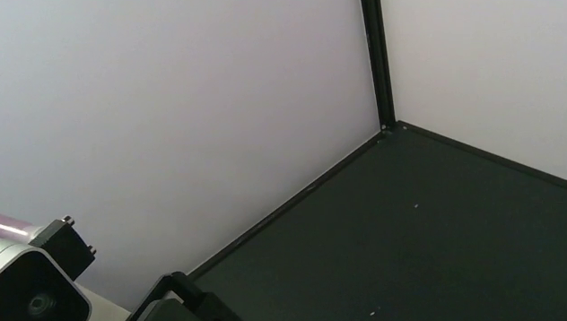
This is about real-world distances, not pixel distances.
1. Based on this photo, what's the distance between the spot at [477, 82] and the spot at [459, 289]?
Around 37.2 centimeters
2. Based on this photo, what's the distance between the spot at [400, 175] and the spot at [222, 132]?
Around 36.2 centimeters
3. Based on this photo, what's the distance between the spot at [503, 171] and the spot at [566, 97]?
Around 17.6 centimeters
